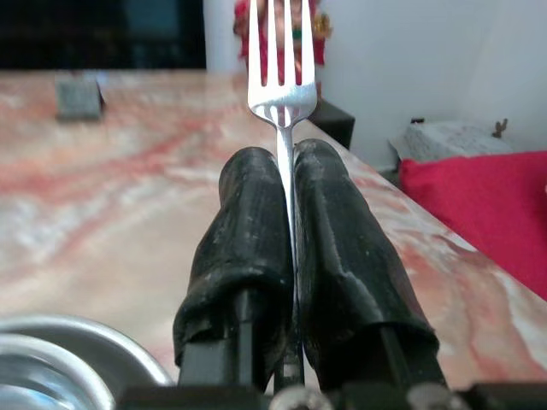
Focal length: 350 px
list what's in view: A fork between two black gripper fingers, a marbled surface, shiny metal dishware, a small grey object, a dark screen-like panel, a red cloth or cushion and a blurry colourful figure.
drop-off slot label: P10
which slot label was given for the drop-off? The drop-off slot label is P10.
What's the range from the camera to the silver fork located at column 284, row 100? 11.5 cm
Estimate depth: the spot at pixel column 441, row 380. 6.2 cm
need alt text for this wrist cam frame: A robot gripper with black fingers holds a metal fork upright over a marbled pink and white surface.
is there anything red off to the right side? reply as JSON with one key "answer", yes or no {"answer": "yes"}
